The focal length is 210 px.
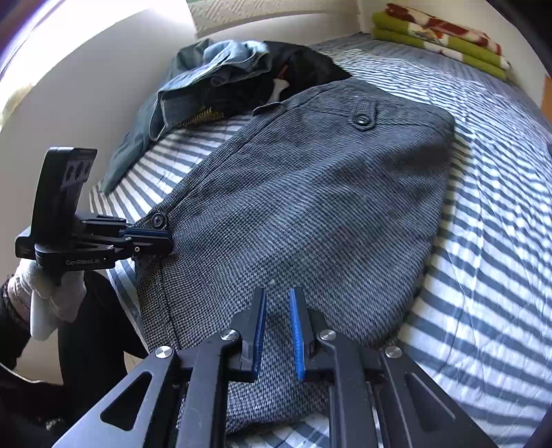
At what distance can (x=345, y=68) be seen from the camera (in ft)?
1.344

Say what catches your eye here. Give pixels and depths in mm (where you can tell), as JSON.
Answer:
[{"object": "button", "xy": [158, 220], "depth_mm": 195}, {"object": "pants", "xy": [310, 193], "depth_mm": 154}, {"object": "folded green blanket", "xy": [442, 38]}]

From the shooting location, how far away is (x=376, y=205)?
0.148 m

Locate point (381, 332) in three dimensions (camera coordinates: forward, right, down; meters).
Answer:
(0.108, 0.063, 0.057)

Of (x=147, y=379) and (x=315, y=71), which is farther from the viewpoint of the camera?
(x=315, y=71)

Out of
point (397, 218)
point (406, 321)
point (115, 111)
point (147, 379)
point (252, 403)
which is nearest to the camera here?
point (147, 379)

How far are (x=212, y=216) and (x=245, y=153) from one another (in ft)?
0.258

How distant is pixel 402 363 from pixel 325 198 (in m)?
0.117

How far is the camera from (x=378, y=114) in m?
0.194

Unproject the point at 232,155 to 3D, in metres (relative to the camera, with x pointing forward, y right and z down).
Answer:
(0.212, -0.047, -0.089)

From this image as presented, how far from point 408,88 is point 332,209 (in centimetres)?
40.4

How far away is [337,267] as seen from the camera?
0.132 metres

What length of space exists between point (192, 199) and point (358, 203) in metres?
0.156

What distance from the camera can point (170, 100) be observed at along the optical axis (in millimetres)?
259

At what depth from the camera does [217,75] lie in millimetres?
250

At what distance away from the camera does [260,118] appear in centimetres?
23.0

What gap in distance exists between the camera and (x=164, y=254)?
18.3cm

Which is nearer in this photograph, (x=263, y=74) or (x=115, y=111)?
(x=263, y=74)
